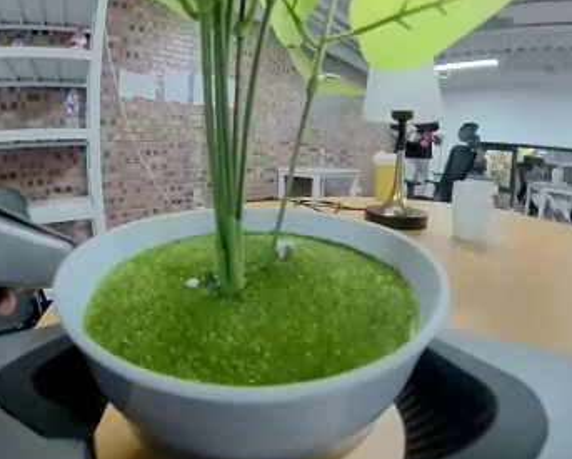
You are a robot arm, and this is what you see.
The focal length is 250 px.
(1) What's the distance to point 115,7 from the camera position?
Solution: 123.1 centimetres.
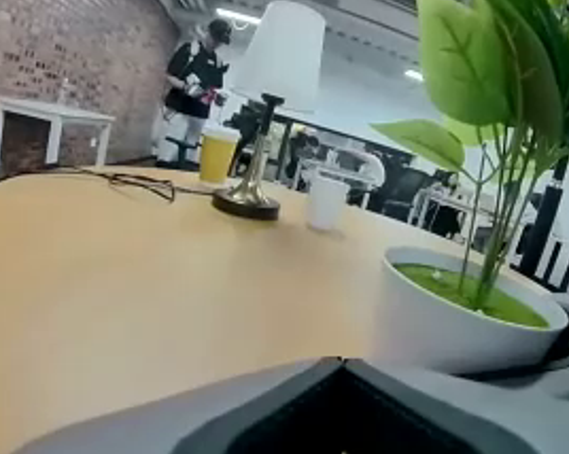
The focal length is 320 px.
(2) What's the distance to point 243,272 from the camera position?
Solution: 34.1 centimetres.
